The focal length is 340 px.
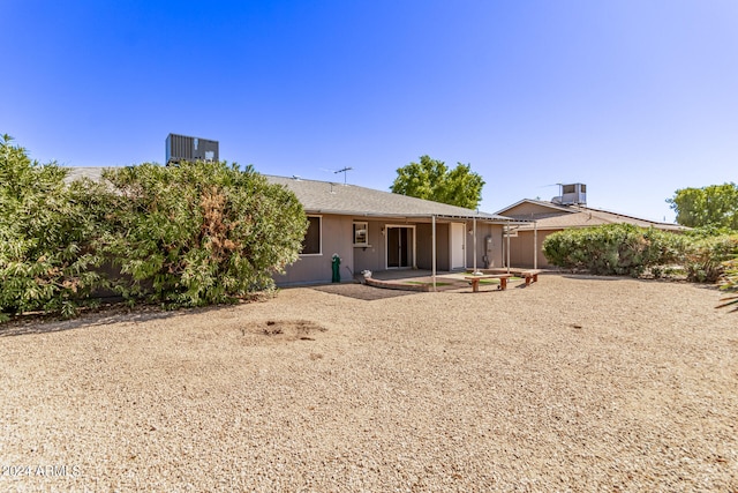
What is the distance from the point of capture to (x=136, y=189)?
24.8ft

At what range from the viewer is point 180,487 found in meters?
2.19

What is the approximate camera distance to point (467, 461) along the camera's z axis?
247 centimetres

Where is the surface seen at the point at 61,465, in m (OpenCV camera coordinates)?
(-2.19, 1.56, 2.43)

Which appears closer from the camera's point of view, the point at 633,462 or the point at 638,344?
the point at 633,462

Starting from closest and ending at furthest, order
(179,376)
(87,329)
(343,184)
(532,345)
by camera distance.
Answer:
1. (179,376)
2. (532,345)
3. (87,329)
4. (343,184)

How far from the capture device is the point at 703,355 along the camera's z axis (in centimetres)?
488

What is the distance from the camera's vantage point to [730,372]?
4234 millimetres

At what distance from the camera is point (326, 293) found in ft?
33.4

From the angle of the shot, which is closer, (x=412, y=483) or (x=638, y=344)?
(x=412, y=483)

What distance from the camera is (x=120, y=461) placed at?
8.09 ft

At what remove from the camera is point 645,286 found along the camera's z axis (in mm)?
11523

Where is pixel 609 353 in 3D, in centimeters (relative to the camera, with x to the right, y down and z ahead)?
(345, 154, 488)

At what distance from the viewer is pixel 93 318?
7176 mm

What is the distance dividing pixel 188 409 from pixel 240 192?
5.96 metres

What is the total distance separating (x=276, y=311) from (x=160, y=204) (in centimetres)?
339

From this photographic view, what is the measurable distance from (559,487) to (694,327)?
21.3 ft

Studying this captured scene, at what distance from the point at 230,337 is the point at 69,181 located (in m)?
5.86

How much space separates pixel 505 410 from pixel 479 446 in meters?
0.72

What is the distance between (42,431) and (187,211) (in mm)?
5308

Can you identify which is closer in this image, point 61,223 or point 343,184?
point 61,223

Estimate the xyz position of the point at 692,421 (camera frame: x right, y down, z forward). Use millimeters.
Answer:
(2883, 1562, 3033)

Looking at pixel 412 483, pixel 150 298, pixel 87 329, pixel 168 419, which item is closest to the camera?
pixel 412 483
